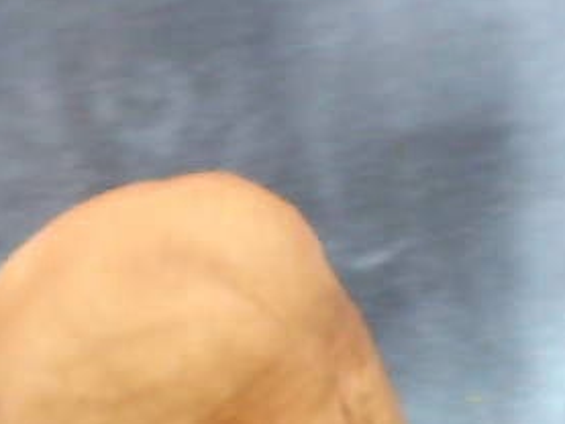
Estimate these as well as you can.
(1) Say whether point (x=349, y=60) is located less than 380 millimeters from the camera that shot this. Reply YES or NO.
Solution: YES
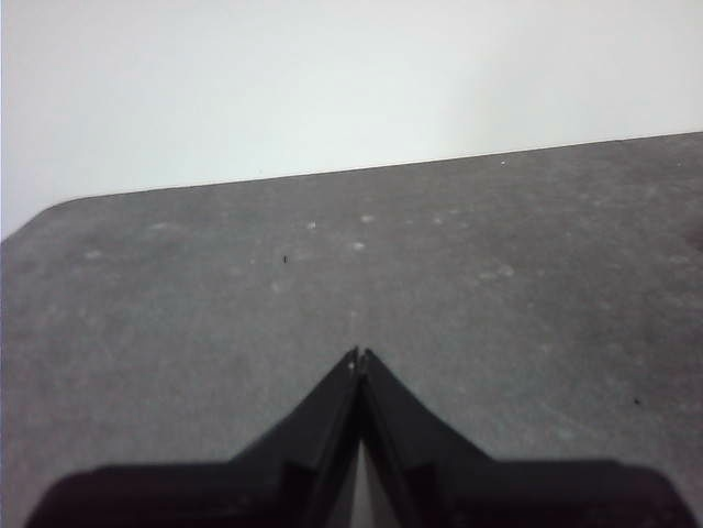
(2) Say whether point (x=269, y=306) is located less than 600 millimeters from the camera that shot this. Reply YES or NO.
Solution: YES
